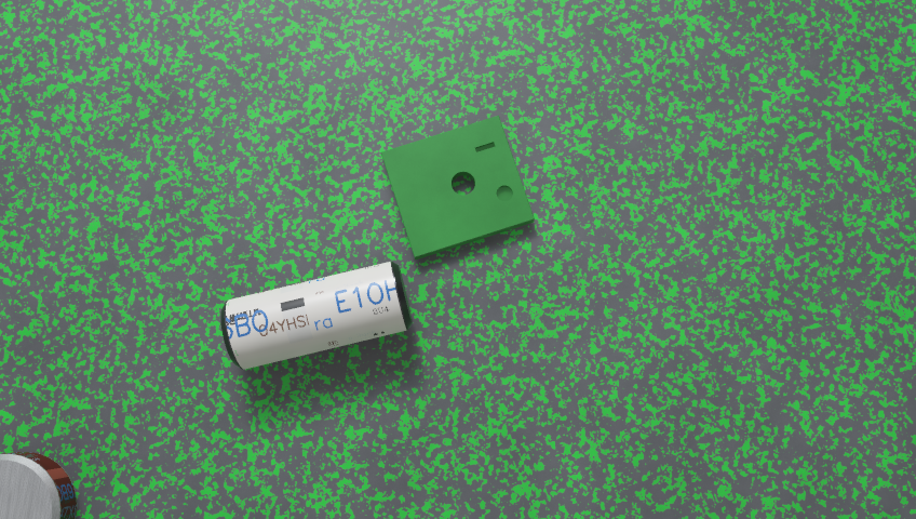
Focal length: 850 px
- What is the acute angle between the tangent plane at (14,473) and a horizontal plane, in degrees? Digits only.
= 0
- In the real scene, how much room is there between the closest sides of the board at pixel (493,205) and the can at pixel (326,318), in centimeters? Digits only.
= 1.6
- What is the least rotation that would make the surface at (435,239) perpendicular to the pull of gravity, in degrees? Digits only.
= 0
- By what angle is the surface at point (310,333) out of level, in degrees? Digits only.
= 34
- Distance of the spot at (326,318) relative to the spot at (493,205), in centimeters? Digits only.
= 15.8
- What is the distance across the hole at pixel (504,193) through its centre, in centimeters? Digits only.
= 1.3
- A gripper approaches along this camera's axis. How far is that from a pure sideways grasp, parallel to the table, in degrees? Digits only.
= 81
